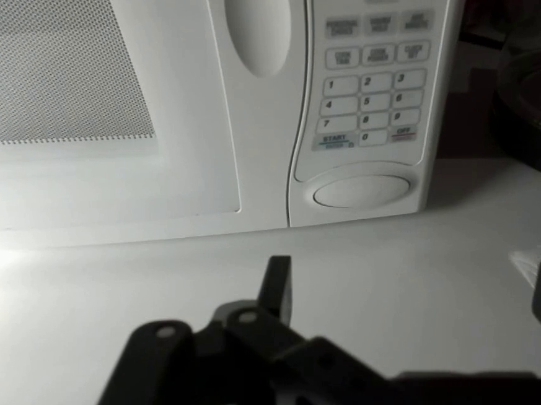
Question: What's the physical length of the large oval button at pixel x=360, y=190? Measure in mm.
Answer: 65 millimeters

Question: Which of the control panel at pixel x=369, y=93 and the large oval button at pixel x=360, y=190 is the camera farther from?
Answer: the large oval button

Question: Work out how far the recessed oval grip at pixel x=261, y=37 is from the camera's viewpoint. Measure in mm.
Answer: 220 millimeters

